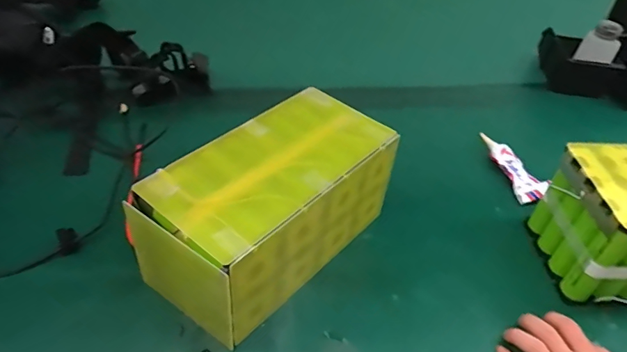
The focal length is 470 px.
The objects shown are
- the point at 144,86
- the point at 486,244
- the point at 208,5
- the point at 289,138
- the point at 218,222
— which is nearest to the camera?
the point at 218,222

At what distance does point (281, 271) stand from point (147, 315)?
16.5cm

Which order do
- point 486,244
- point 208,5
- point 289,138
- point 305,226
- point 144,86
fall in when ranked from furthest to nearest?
point 208,5 > point 144,86 > point 486,244 > point 289,138 > point 305,226

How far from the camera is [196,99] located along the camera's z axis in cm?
83.9

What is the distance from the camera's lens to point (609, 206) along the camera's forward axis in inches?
19.71

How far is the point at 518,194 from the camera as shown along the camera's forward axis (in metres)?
0.701

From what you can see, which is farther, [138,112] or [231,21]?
[231,21]

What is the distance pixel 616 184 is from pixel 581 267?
0.104m

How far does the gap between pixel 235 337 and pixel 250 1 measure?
3.676 feet

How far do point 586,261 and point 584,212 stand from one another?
57 millimetres

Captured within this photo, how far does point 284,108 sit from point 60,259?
0.322 meters

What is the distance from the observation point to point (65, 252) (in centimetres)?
56.7

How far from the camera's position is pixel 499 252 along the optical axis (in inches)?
25.35

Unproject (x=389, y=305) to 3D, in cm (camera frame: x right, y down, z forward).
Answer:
(9.8, 16.7, 60.6)

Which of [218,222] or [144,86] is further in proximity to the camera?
[144,86]

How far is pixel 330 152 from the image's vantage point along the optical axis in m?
0.538

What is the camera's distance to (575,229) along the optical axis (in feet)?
1.820

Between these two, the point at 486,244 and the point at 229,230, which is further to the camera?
the point at 486,244

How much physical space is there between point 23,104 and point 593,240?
80.6 centimetres

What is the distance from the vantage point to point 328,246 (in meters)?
0.568

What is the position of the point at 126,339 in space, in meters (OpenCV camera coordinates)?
(-0.200, 0.175, 0.496)

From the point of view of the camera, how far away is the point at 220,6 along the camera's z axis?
131.6 centimetres

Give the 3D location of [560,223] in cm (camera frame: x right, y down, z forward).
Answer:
(30.9, 6.0, 58.7)
